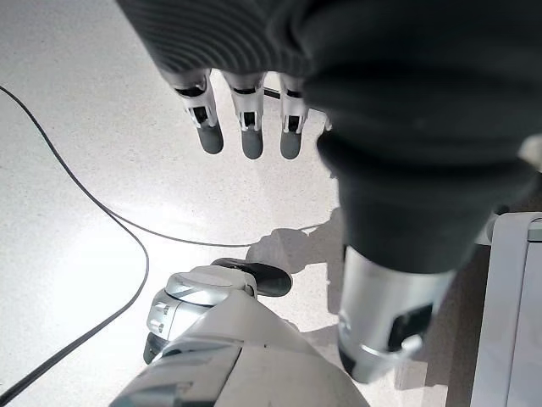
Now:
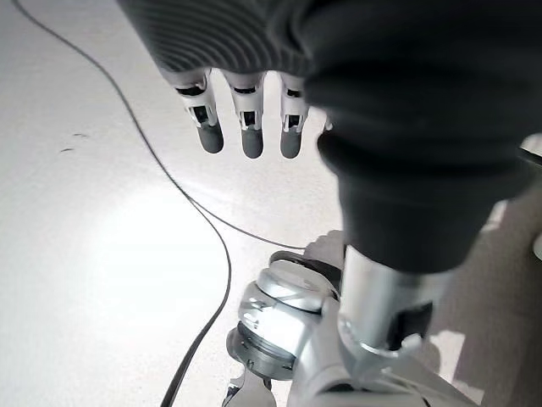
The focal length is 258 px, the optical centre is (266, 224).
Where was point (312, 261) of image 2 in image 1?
[251, 264]
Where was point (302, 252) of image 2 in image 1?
[243, 256]
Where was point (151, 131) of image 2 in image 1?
[69, 153]
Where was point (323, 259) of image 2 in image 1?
[262, 261]
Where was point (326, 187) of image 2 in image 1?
[257, 192]
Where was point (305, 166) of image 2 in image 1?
[234, 174]
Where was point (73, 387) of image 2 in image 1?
out of view
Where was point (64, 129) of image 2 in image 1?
out of view
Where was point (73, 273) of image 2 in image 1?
out of view
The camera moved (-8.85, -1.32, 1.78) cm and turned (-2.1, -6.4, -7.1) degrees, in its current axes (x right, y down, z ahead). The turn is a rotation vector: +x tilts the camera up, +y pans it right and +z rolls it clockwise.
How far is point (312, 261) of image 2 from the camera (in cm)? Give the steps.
Same point in image 1: (251, 264)
Lens distortion: small
With the camera's turn undone = (251, 264) rotated by (2.1, 6.4, 7.1) degrees = (276, 254)
Parallax in x = 276 − 312 = -36 px
Pixels from centre = 276 − 266 = 10 px
Depth = (focal length × move right − pixels from centre × move ahead) ÷ parallax = (258 × (-8.85) − 10 × 1.78) ÷ (-36) = (-2283.3 − 17.8) ÷ (-36) = -2301.1 ÷ (-36) = 63.9 cm
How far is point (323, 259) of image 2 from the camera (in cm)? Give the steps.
Same point in image 1: (262, 261)
Lens distortion: small
With the camera's turn undone = (262, 261) rotated by (2.1, 6.4, 7.1) degrees = (287, 253)
Parallax in x = 287 − 323 = -36 px
Pixels from centre = 287 − 266 = 21 px
Depth = (focal length × move right − pixels from centre × move ahead) ÷ parallax = (258 × (-8.85) − 21 × 1.78) ÷ (-36) = (-2283.3 − 37.38) ÷ (-36) = -2320.68 ÷ (-36) = 64.5 cm
